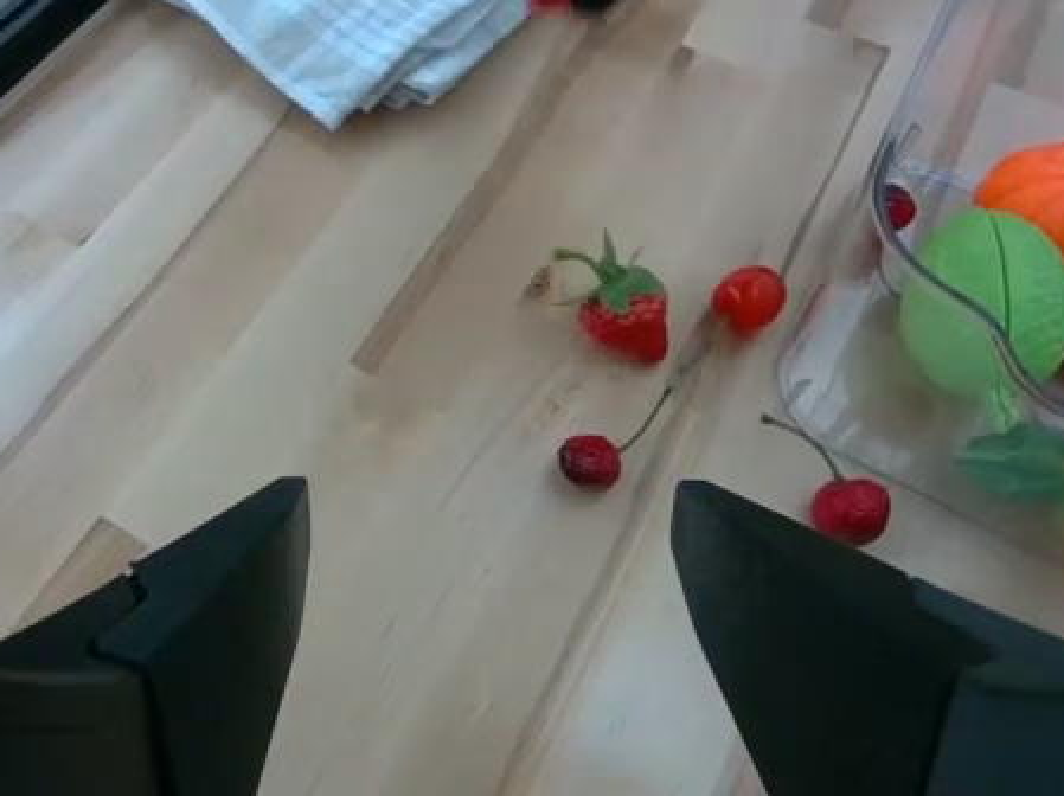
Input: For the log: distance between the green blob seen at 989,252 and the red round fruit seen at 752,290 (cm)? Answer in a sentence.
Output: distance from the green blob seen at 989,252 to the red round fruit seen at 752,290 is roughly 7.3cm
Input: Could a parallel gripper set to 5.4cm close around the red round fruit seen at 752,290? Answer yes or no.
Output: Yes.
